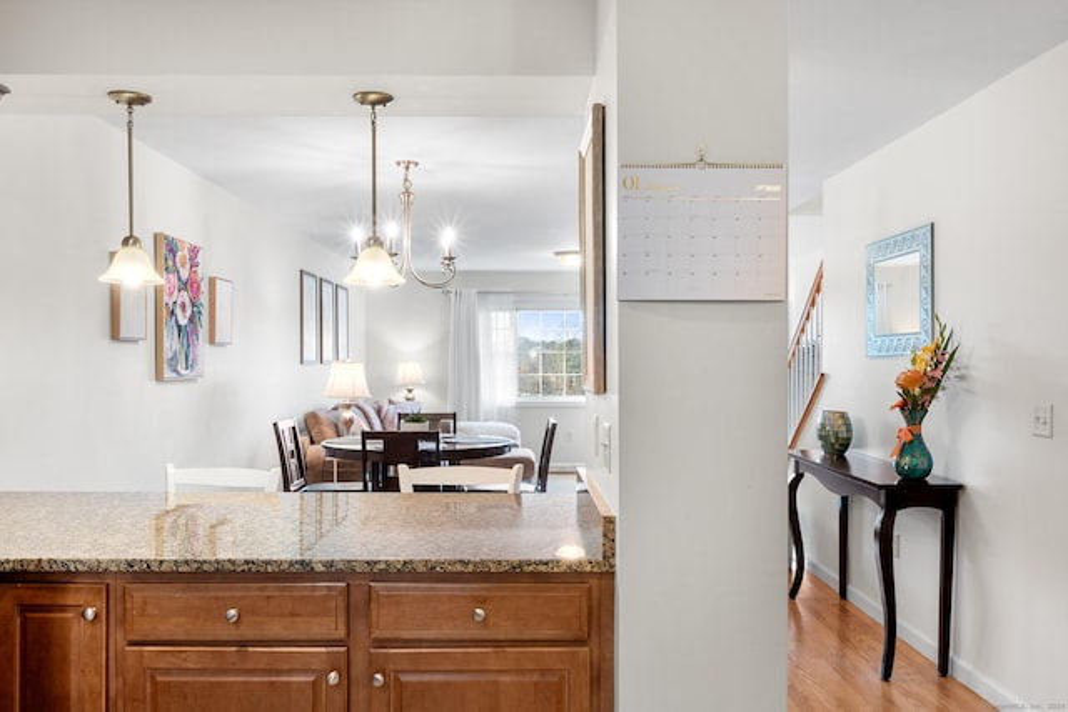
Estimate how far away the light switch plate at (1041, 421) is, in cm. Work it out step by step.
Edges: (1043, 404), (1042, 438)
Real size ≈ 11.9 cm
Size in the image = √((1043 - 1042)² + (438 - 404)²) = 34 px
Focal length ≈ 750 px
Depth = focal length × real size / size in the image = 750 × 11.9 / 34 = 262.5 cm
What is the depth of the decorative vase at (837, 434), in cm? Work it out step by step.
Edges: (834, 410), (834, 458)
Real size ≈ 25.0 cm
Size in the image = 458 - 410 = 48 px
Depth = focal length × real size / size in the image = 750 × 25.0 / 48 = 390.6 cm
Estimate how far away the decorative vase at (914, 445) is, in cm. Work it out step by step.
Edges: (913, 409), (912, 481)
Real size ≈ 30.2 cm
Size in the image = √((913 - 912)² + (481 - 409)²) = 72 px
Depth = focal length × real size / size in the image = 750 × 30.2 / 72 = 314.6 cm
